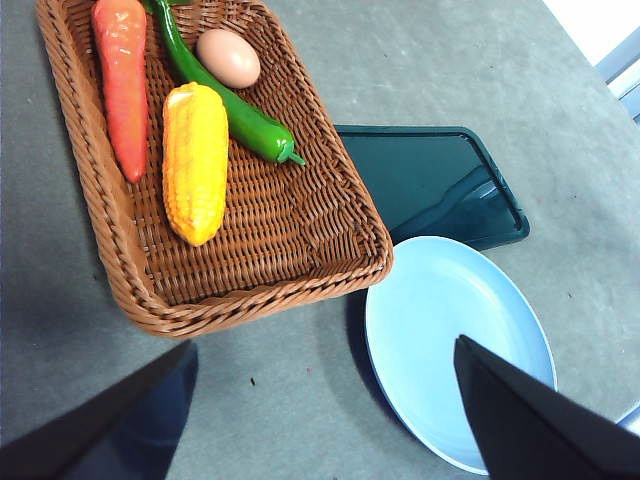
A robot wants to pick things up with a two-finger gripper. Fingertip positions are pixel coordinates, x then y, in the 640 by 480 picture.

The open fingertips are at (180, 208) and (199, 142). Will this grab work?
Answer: No

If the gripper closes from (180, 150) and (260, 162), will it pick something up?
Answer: No

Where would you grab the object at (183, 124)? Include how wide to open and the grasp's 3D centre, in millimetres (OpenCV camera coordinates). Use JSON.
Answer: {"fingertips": [[144, 165], [233, 180]], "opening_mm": 64, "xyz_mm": [-101, -50, 336]}

